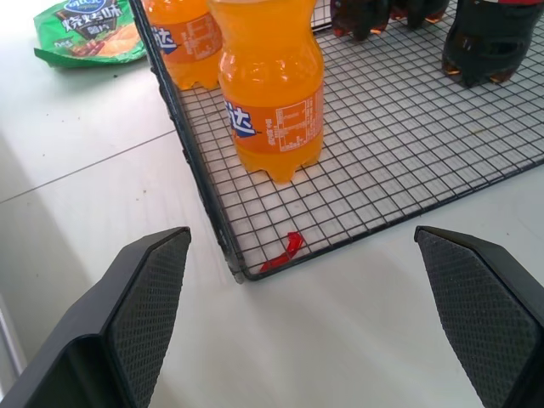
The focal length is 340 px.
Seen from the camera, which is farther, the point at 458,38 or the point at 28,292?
the point at 458,38

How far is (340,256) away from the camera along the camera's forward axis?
7.75 inches

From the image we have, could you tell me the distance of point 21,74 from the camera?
0.37 metres

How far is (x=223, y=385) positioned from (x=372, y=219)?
12.6 centimetres

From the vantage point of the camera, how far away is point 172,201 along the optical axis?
9.33 inches

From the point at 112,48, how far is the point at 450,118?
35.2 centimetres

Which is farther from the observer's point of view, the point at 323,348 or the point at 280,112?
the point at 280,112

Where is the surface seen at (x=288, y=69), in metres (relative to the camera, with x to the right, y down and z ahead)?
(0.009, -0.073, 0.178)

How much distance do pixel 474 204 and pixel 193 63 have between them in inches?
9.82

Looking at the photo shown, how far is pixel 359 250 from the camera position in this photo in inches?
7.79

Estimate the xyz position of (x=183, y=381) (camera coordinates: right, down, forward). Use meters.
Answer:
(-0.043, 0.086, 0.163)

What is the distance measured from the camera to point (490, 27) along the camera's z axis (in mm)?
238

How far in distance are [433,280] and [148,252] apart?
0.258ft

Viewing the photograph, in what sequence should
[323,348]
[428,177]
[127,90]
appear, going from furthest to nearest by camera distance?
[127,90] → [428,177] → [323,348]

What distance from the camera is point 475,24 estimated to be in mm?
243

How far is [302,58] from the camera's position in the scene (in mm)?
178

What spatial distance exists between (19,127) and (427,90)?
0.37 meters

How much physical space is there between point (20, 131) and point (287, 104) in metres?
0.27

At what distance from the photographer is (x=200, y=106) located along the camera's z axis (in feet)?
1.00

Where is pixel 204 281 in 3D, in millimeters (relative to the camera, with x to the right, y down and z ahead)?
(-39, 44, 196)

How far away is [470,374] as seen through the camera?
77 millimetres

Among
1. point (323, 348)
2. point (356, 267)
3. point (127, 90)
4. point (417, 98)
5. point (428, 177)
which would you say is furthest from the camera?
point (127, 90)

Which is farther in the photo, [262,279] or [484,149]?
[484,149]
